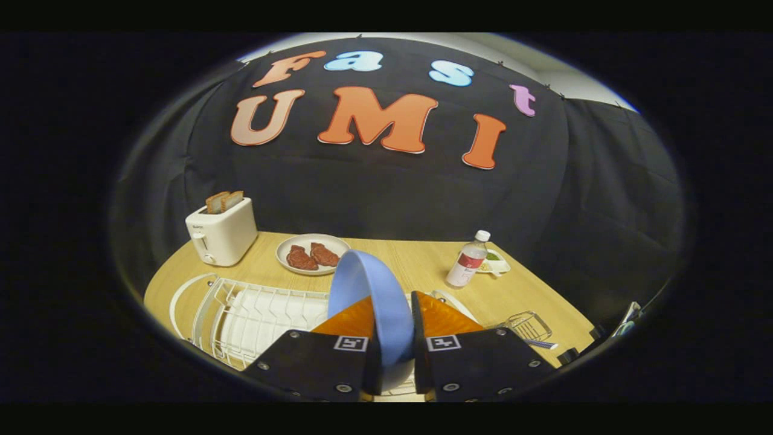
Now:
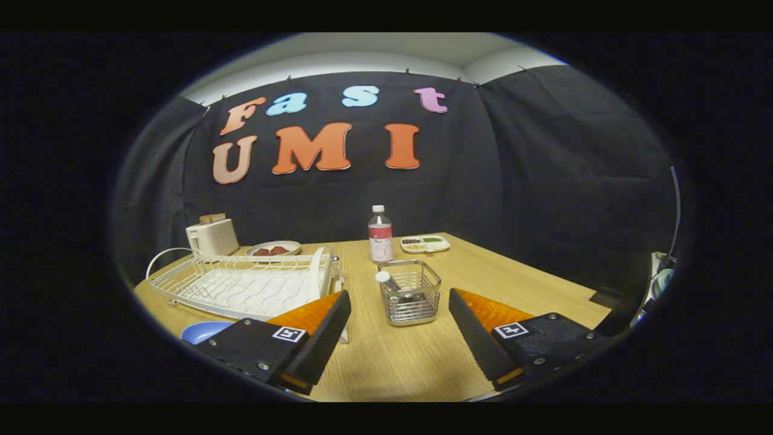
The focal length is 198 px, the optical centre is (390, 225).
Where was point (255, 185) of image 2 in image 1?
[287, 152]
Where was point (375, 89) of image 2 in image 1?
[470, 71]
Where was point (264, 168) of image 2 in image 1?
[307, 132]
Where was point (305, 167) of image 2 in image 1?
[366, 140]
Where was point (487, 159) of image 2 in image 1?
[548, 177]
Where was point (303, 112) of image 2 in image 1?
[376, 73]
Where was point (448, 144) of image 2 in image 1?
[523, 153]
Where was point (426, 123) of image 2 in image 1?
[513, 123]
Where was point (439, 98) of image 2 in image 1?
[530, 100]
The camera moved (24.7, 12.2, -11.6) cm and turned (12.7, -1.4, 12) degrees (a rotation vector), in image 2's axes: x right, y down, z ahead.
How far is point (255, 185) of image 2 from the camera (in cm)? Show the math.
Match in image 1: (287, 152)
Lens distortion: too large to triangulate
Estimated depth ≈ 70.4 cm
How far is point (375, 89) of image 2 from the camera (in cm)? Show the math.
Match in image 1: (470, 71)
Lens distortion: too large to triangulate
Estimated depth ≈ 73.5 cm
